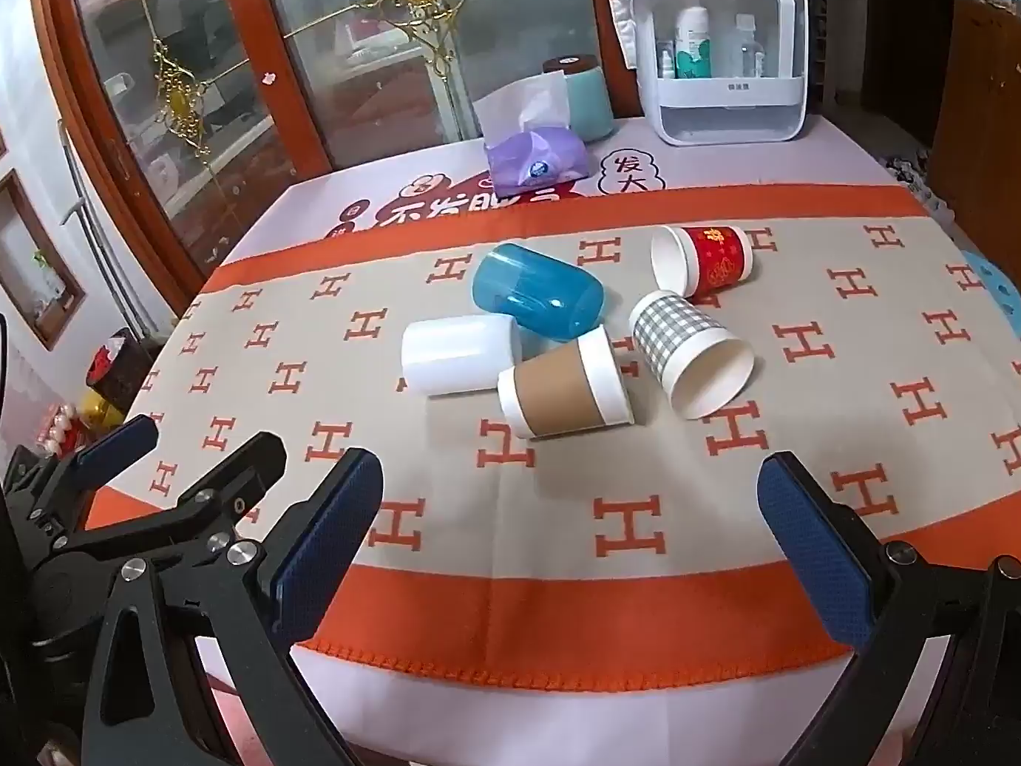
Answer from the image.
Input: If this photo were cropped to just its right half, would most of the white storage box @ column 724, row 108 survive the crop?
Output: yes
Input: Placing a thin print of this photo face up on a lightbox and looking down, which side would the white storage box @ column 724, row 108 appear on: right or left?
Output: right
